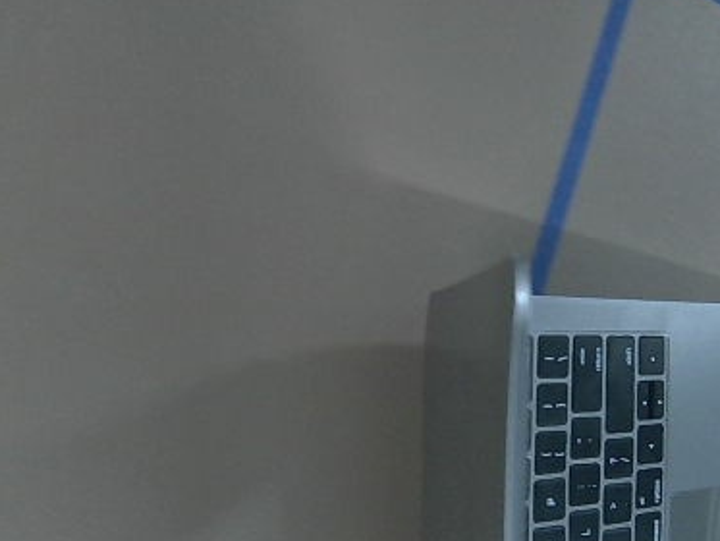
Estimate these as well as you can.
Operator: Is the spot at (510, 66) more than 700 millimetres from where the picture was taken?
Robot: no
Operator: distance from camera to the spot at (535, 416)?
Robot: 333 millimetres
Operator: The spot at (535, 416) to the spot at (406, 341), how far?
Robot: 71 millimetres
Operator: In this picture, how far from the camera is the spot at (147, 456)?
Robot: 351 millimetres
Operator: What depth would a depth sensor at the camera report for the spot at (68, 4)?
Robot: 351 millimetres
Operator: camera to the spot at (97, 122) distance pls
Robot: 352 millimetres
